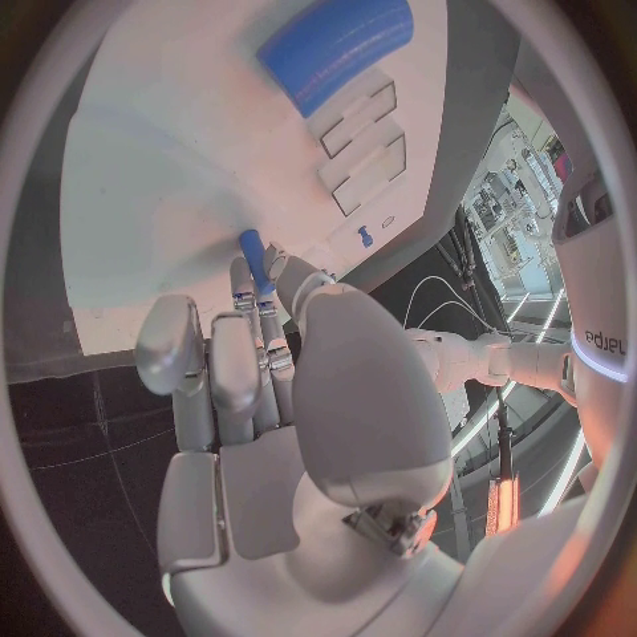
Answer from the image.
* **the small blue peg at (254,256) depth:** 4.8 inches
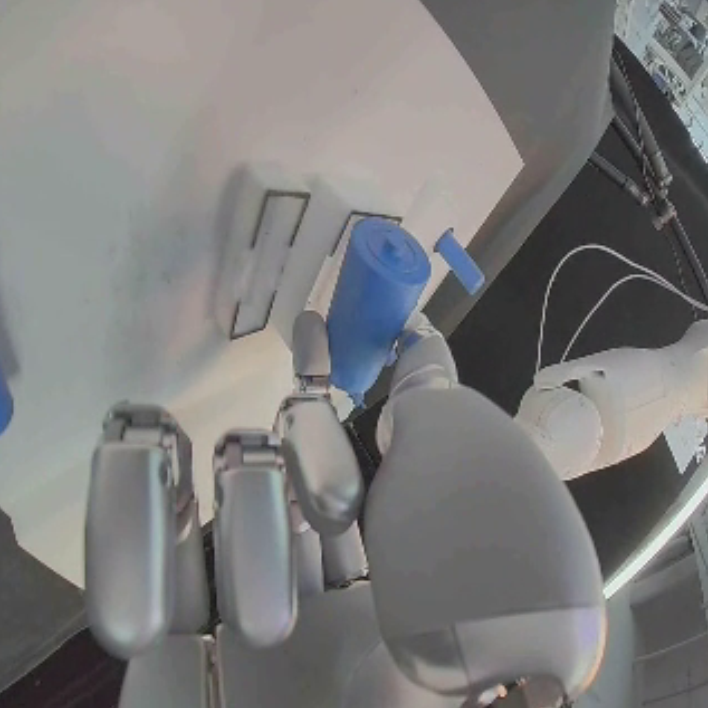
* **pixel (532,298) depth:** 24.4 inches
